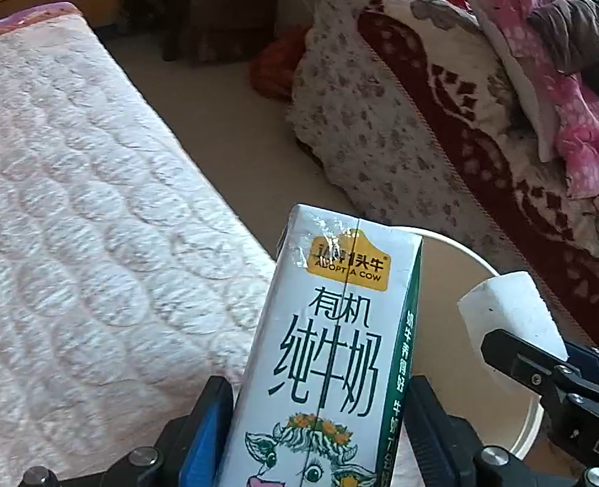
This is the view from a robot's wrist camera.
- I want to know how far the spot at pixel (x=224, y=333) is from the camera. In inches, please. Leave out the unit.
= 7.0
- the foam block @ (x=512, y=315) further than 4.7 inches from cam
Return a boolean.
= True
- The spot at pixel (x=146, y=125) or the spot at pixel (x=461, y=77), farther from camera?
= spot at pixel (x=461, y=77)
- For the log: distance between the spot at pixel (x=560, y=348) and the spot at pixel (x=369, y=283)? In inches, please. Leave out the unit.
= 5.0
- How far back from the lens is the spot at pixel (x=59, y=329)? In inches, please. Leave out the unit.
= 6.1
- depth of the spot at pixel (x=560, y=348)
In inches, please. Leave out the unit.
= 6.1
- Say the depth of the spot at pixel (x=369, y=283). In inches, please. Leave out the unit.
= 4.5
